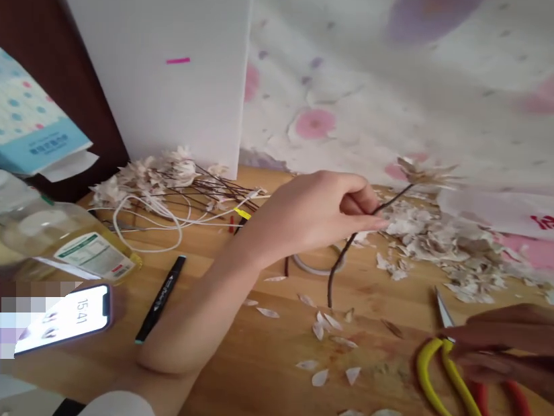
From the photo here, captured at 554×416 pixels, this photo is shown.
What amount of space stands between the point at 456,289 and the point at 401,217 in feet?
0.558

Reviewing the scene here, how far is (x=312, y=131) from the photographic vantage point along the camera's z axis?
47.7 cm

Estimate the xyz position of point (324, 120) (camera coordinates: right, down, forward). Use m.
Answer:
(0.092, -0.233, 0.456)

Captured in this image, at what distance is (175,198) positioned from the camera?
43.7 cm

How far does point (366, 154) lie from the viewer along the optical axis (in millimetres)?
522

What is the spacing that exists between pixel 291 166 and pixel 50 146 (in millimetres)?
471

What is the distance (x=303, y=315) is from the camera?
0.309m

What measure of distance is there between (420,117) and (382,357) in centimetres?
50.5

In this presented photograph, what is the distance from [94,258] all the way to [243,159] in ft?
1.456

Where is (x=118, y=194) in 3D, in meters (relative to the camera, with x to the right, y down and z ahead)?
(-0.314, -0.036, 0.375)

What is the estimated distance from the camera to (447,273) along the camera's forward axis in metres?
0.412

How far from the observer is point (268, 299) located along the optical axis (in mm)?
314

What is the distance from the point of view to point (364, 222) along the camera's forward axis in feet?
0.600

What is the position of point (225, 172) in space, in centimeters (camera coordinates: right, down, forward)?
(-12.1, -11.0, 48.1)

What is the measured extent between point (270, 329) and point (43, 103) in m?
0.504

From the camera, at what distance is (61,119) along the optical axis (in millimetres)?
257

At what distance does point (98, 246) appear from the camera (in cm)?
20.9
